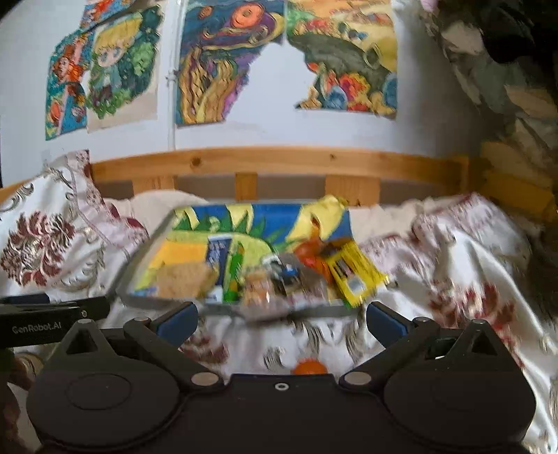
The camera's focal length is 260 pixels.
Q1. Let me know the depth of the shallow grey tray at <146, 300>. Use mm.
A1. 329

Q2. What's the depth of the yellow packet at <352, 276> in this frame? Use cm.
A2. 30.6

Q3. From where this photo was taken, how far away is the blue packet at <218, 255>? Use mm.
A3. 429

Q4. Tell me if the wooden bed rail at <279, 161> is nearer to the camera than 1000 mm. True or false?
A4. true

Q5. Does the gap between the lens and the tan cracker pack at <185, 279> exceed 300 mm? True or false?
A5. true

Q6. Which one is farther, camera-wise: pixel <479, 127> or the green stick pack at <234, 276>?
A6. pixel <479, 127>

